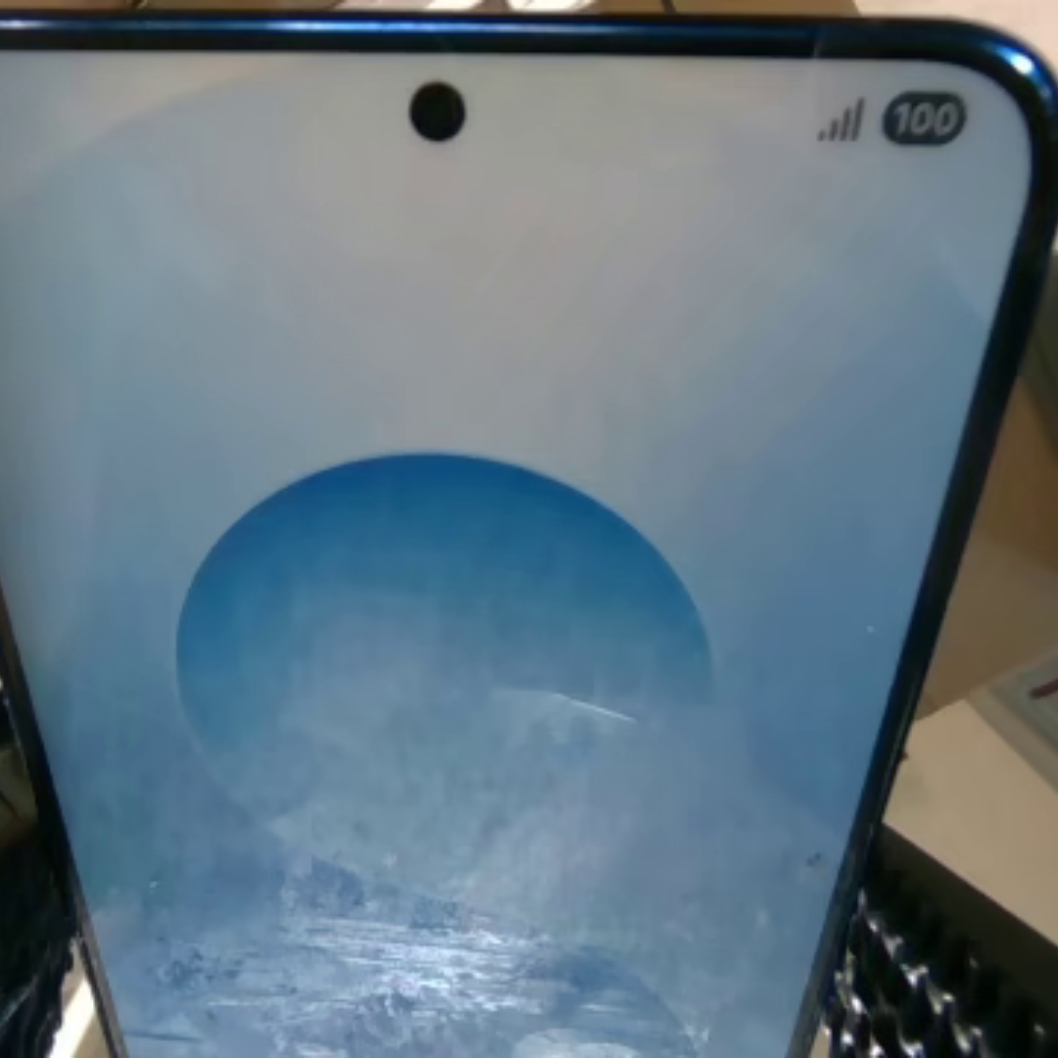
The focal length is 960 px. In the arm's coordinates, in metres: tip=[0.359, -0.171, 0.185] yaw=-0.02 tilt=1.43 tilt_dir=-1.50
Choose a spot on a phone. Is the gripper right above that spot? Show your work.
Phone: at (454, 592)
Going straight down, the gripper lands at: (450, 868)
Offset right in the image ≈ 0.018 m
Offset up in the image ≈ 0.011 m
Image right, in the arm's axes = (cos(yaw), sin(yaw)) = (cos(-0.02), sin(-0.02)) = (1.000, -0.020)
Image up, in the arm's axes = (-sin(yaw), cos(yaw)) = (0.020, 1.000)
Move = offset right * image right + offset up * image up = 0.018 * (1.000, -0.020) + 0.011 * (0.020, 1.000) = (0.018, 0.011) m
New position = tip + move = (0.359, -0.171) + (0.018, 0.011) = (0.377, -0.160) m
Length of the move = sqrt(0.018^2 + 0.011^2) = 0.021 m
Lined up (within 0.02 m)? 0.021 >= 0.02, so no
